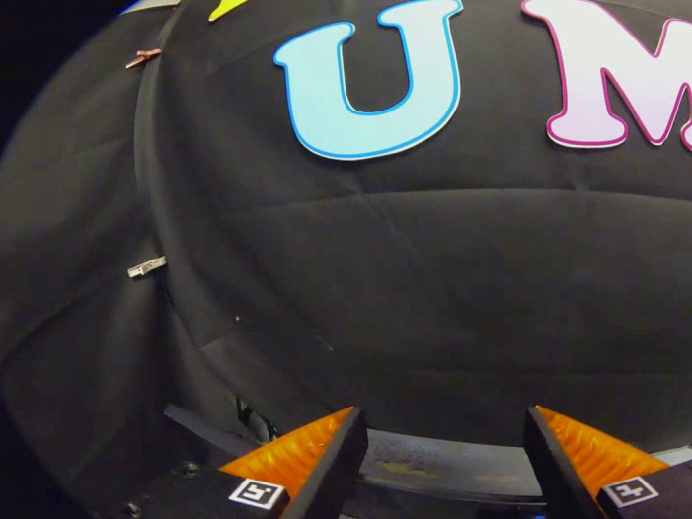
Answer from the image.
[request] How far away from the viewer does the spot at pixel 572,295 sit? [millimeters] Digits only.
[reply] 392
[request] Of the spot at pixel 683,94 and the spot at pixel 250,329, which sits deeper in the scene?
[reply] spot at pixel 250,329
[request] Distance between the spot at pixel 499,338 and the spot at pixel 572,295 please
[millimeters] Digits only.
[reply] 153
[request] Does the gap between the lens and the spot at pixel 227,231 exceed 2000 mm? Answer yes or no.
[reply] no
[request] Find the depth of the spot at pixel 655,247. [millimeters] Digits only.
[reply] 300
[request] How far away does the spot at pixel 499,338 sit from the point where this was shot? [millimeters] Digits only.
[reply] 480
